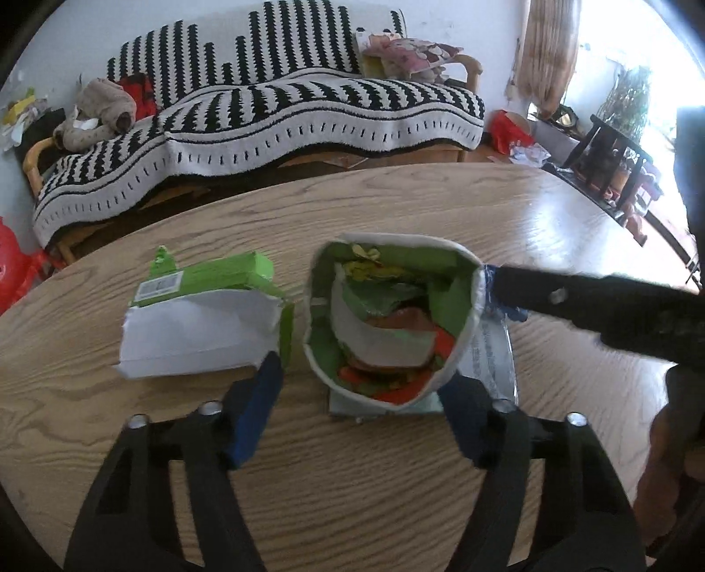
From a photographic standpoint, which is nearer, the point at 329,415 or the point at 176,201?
the point at 329,415

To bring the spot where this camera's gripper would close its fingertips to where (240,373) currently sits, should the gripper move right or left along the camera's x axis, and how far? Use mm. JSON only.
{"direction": "left", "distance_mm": 65}

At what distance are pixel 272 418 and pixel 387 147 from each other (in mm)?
796

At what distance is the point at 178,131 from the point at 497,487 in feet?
2.614

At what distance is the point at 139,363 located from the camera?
111 mm

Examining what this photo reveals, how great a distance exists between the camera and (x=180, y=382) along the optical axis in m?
0.133

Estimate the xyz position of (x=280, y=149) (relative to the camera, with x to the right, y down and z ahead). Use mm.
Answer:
(-196, -365, 641)

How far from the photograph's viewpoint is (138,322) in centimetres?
11.7

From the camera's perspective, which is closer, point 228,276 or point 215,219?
point 228,276

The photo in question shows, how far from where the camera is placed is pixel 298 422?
0.125m

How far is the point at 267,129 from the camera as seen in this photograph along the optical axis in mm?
593

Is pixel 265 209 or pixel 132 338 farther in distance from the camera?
pixel 265 209

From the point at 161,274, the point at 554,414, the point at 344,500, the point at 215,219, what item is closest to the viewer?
the point at 344,500

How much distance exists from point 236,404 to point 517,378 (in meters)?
0.156

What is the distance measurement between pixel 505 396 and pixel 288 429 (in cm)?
11.7

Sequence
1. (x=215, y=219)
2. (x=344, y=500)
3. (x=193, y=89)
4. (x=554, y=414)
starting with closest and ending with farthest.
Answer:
(x=344, y=500) < (x=554, y=414) < (x=215, y=219) < (x=193, y=89)

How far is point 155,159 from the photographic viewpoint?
0.505 m

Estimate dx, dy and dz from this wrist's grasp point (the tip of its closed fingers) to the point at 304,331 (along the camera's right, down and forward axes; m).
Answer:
(-0.030, -0.007, 0.032)

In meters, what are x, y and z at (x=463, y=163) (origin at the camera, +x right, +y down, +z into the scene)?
(0.163, -0.179, 0.346)

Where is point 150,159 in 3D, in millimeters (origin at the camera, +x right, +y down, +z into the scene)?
(-526, -327, 496)

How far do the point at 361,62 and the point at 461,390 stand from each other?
132.3cm

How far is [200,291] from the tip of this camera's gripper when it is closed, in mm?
88

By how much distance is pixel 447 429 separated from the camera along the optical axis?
0.123 meters

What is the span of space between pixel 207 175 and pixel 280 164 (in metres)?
0.201

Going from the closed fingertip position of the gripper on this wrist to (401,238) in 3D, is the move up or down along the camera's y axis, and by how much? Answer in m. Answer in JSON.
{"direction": "up", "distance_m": 0.052}

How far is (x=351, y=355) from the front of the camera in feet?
0.386

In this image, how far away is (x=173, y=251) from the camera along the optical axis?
0.682 ft
